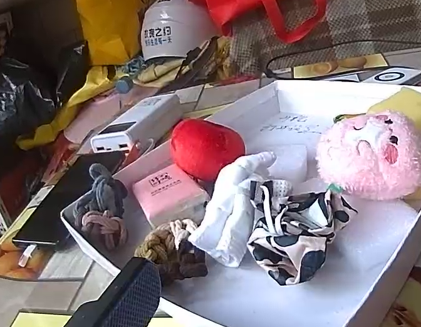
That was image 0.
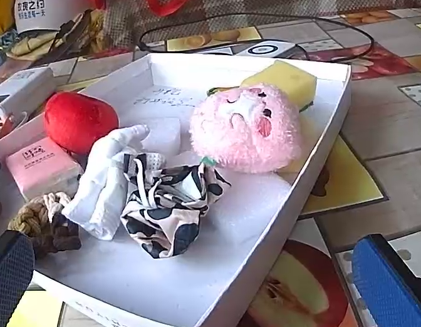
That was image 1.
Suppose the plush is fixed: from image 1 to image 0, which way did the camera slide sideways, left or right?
left
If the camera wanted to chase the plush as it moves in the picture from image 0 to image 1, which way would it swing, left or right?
left
